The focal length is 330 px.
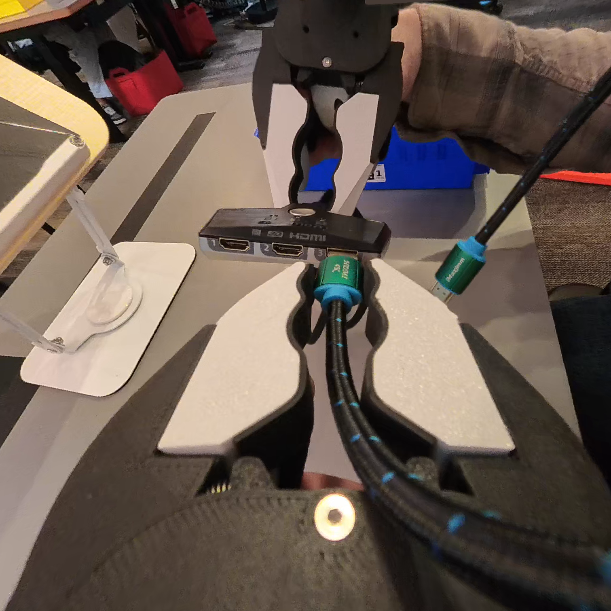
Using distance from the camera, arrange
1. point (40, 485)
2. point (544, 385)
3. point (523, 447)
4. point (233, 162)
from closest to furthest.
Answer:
point (523, 447)
point (544, 385)
point (40, 485)
point (233, 162)

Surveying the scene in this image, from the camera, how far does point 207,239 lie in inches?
6.58

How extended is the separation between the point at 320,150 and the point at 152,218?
0.414 m

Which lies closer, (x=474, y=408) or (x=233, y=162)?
(x=474, y=408)

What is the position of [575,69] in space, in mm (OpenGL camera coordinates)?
(210, 183, -223)

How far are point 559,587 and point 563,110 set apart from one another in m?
0.331

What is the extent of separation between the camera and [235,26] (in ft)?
10.570

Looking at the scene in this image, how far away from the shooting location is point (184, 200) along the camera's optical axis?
57.1 cm

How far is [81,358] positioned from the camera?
1.431 ft

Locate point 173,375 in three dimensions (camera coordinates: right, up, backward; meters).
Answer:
(-0.030, -0.016, -0.082)

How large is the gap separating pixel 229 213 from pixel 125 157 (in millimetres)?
678

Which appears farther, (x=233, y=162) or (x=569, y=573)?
(x=233, y=162)

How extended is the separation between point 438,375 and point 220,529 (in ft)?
0.172

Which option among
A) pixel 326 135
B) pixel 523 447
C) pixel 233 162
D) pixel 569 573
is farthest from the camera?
pixel 233 162

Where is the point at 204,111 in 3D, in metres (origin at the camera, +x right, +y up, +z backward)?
(-0.219, 0.435, -0.736)

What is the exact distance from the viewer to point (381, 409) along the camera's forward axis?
0.225 ft

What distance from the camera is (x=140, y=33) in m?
3.080

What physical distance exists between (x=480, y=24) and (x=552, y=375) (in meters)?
0.291

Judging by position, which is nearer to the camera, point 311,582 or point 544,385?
point 311,582

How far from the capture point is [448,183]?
40.9 cm

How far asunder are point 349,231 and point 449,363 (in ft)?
0.315

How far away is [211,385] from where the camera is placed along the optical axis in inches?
3.07

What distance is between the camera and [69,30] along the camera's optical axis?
2.109m
